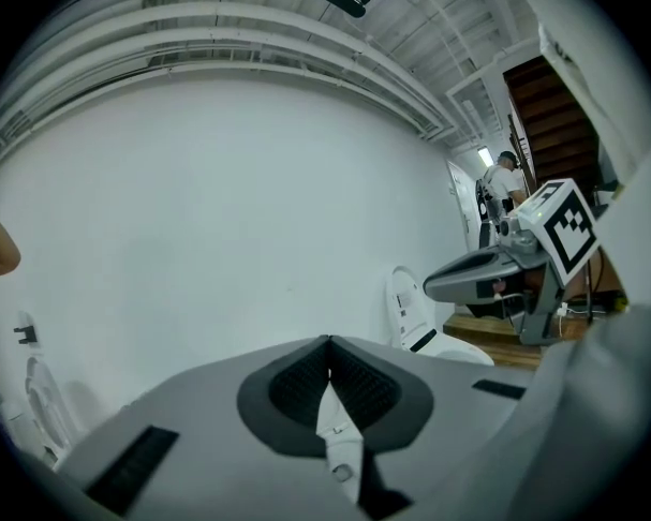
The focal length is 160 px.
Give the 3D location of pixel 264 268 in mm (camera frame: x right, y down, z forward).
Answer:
(-282, 38, 721)

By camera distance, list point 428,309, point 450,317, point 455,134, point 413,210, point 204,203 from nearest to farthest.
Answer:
1. point 204,203
2. point 428,309
3. point 413,210
4. point 450,317
5. point 455,134

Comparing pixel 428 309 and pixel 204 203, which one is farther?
pixel 428 309

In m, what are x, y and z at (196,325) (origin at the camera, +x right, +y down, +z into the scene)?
(-0.551, 0.284, 0.564)

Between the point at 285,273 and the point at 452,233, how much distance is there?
2.077 metres

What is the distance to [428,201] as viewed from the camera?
1504 mm

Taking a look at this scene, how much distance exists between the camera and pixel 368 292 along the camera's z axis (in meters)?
0.985

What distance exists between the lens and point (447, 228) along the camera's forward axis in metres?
1.670

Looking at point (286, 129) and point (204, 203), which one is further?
point (286, 129)

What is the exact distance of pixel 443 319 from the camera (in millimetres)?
1460

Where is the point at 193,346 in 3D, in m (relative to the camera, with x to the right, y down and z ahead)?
(-0.572, 0.382, 0.544)

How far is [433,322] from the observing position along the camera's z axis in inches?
39.49

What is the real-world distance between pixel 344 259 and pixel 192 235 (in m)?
0.779

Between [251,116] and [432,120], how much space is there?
2034mm

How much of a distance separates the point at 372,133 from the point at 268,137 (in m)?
0.981

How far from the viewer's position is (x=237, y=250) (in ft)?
2.208

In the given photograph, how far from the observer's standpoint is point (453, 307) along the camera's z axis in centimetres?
158.3

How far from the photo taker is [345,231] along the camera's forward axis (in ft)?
3.108

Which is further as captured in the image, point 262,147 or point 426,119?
point 426,119

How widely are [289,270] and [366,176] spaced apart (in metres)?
0.877

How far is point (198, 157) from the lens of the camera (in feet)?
1.961

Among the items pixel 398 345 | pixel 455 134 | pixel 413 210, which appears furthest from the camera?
pixel 455 134

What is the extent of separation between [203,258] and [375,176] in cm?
124.5
